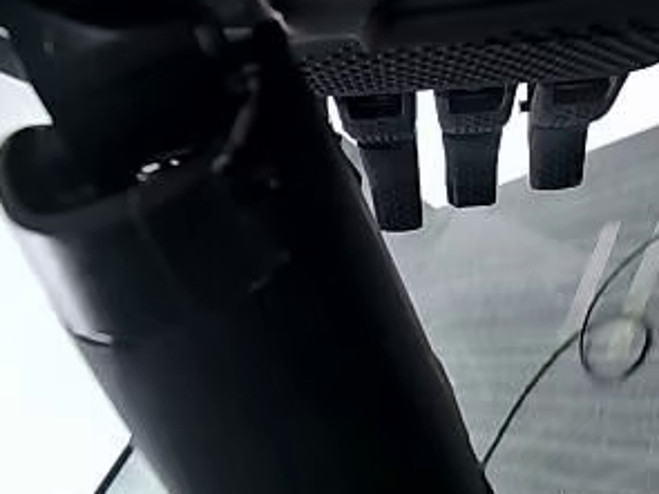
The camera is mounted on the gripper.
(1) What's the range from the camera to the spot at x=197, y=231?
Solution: 0.069 m.
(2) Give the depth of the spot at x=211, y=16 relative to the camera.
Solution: 0.063 m.
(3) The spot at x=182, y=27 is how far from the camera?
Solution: 0.064 m.
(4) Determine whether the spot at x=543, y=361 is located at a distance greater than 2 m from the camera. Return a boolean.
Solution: False
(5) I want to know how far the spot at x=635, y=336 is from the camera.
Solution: 0.943 m.
